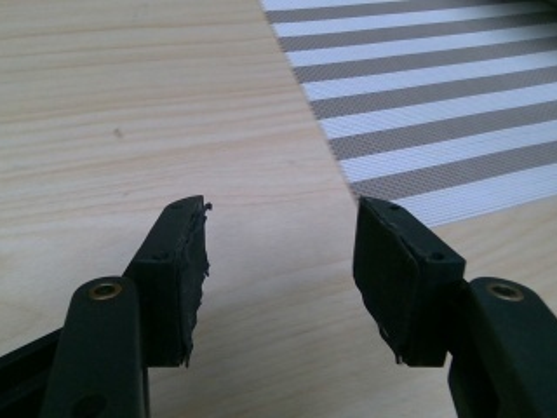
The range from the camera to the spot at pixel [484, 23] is 23cm.
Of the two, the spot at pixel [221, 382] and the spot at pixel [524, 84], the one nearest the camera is the spot at pixel [221, 382].
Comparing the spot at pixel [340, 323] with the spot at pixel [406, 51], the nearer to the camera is the spot at pixel [340, 323].
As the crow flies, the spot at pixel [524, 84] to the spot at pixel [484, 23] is 5cm.
